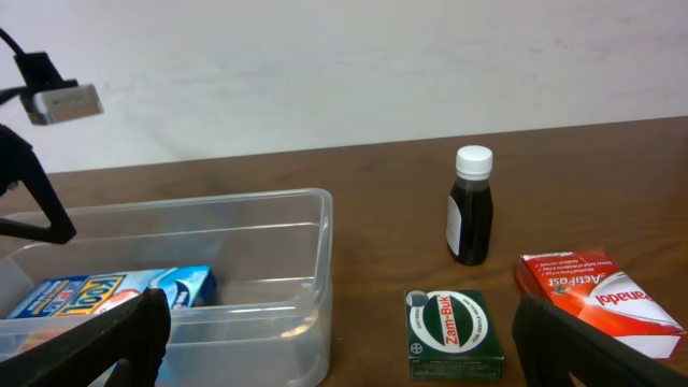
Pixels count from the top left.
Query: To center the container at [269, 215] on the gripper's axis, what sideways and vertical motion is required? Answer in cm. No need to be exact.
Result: Move the gripper 6 cm left and 8 cm down.
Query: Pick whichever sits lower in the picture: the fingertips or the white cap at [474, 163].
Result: In the picture, the fingertips appear lower than the white cap at [474, 163].
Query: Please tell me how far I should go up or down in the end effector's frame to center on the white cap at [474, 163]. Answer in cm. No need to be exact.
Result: Move 3 cm down.
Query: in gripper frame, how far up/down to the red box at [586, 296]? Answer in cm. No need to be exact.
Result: In gripper coordinates, the vertical correction needed to align with the red box at [586, 296] is 10 cm down.
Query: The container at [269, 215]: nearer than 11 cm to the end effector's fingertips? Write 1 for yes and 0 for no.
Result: 0
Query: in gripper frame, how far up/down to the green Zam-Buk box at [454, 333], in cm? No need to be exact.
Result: You'd move 12 cm down.
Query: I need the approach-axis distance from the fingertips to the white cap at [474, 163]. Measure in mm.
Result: Still 199 mm.
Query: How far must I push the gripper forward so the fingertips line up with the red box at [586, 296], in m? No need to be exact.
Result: About 0.13 m, forward only.
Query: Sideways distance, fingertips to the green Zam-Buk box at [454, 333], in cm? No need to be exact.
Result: Should be 8 cm right.
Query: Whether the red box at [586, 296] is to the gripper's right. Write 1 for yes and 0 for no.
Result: 1
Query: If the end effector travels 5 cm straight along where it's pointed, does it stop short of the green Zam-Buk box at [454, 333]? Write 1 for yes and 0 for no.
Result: 1
